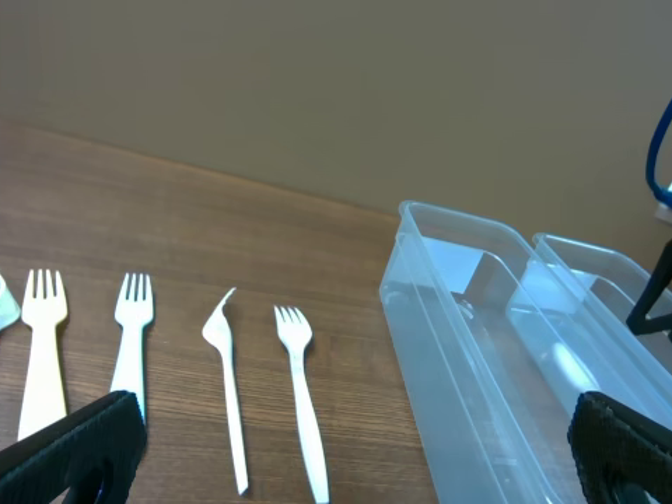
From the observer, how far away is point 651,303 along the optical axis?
34.5 centimetres

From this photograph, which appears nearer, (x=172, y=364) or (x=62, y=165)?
(x=172, y=364)

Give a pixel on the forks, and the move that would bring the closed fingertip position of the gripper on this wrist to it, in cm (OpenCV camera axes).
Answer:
[136, 364], offset (-13.6, 4.1, 21.3)

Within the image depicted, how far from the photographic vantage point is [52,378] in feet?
0.923

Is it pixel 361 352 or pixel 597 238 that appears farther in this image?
pixel 597 238

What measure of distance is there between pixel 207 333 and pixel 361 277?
0.188 metres

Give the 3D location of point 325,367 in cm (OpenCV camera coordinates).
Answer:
(-0.8, 9.1, 35.9)

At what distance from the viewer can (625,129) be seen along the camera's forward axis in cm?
60.3

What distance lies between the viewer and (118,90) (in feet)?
1.815

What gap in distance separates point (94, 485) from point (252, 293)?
0.330m

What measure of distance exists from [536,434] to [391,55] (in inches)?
17.24

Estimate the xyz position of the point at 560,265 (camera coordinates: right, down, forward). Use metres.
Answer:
(0.221, 0.013, 0.435)

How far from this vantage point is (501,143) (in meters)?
0.608

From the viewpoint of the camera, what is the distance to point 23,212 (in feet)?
1.369

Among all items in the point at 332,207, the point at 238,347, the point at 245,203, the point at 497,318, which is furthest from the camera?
the point at 332,207

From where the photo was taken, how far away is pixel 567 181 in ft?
2.109

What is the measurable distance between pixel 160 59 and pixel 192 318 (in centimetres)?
33.8

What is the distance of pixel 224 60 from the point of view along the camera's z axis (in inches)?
21.26
